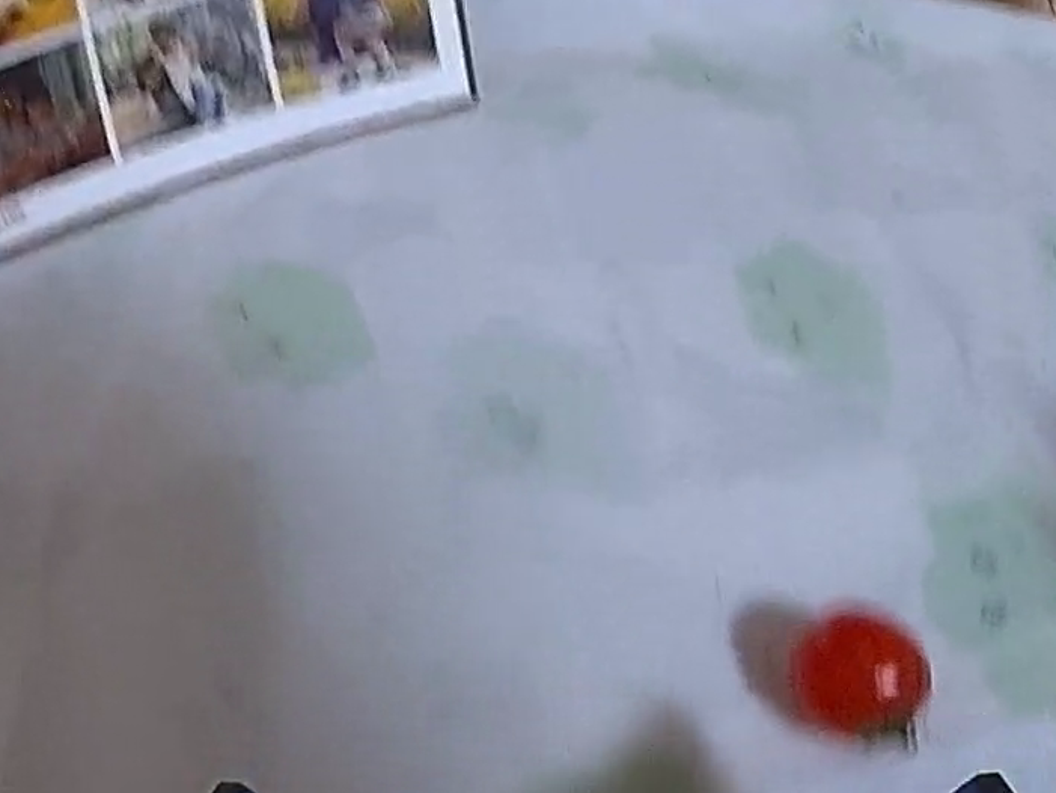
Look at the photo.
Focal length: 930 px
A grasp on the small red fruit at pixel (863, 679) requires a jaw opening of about 2.7 centimetres.
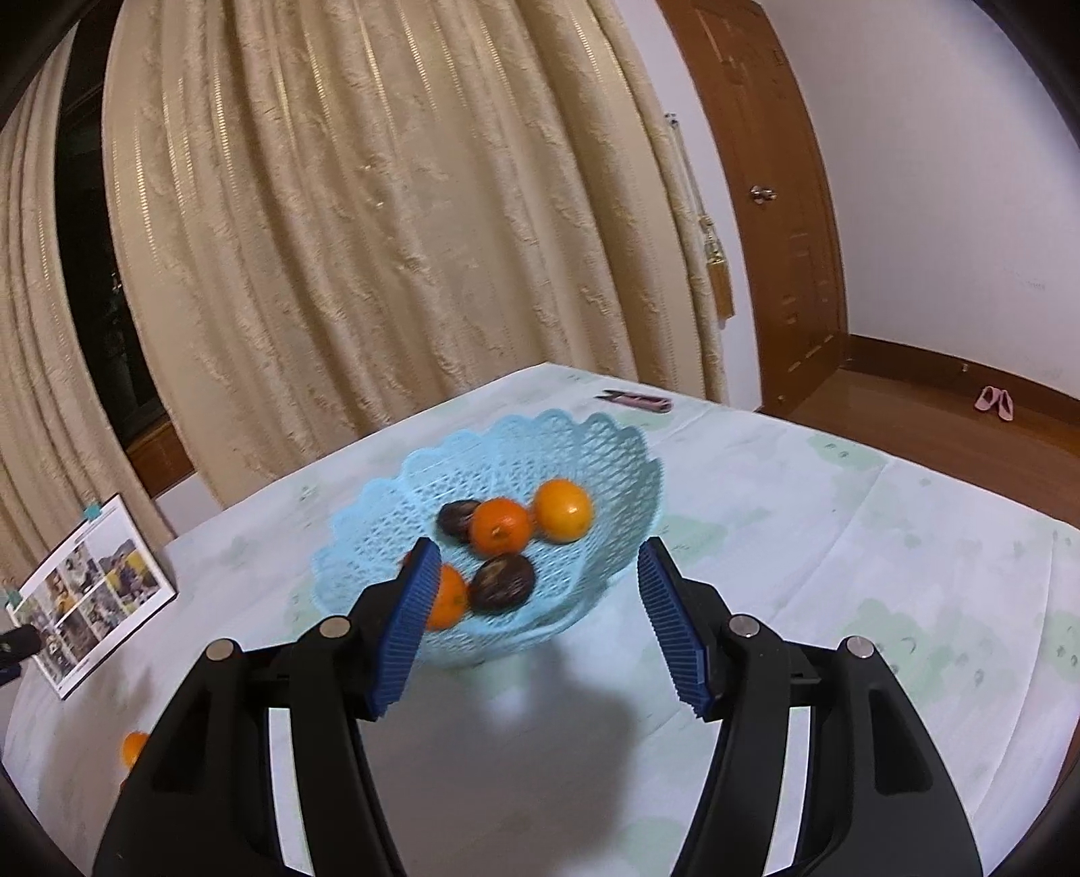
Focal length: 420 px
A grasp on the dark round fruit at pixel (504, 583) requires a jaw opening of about 3.7 centimetres.
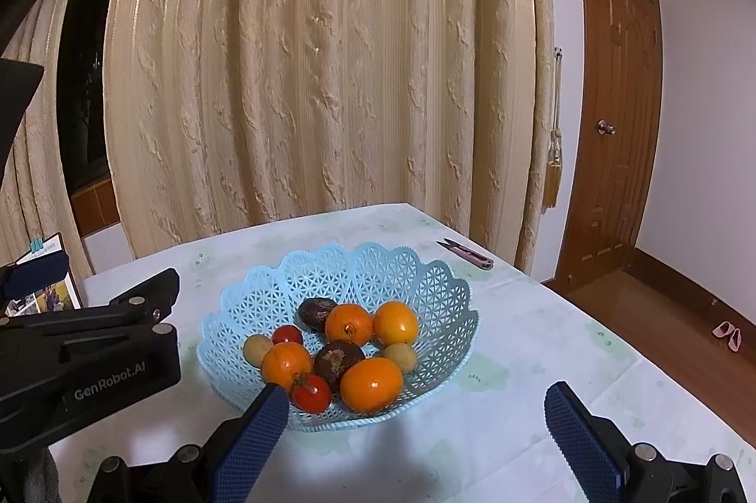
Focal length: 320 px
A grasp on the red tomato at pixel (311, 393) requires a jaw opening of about 2.6 centimetres.
